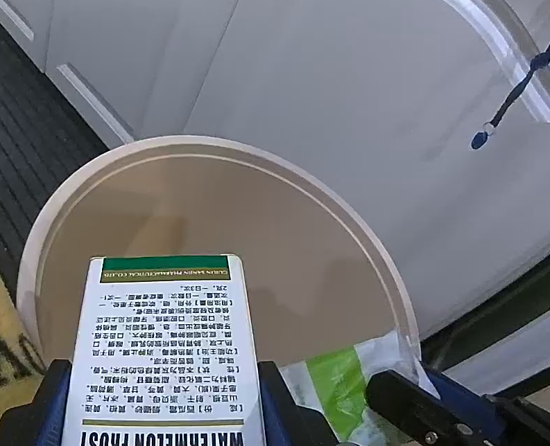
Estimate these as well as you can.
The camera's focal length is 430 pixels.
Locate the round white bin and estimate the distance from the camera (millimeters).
[44, 227], 207 millimeters
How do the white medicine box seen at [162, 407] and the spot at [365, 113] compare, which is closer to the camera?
The white medicine box seen at [162, 407], I think.
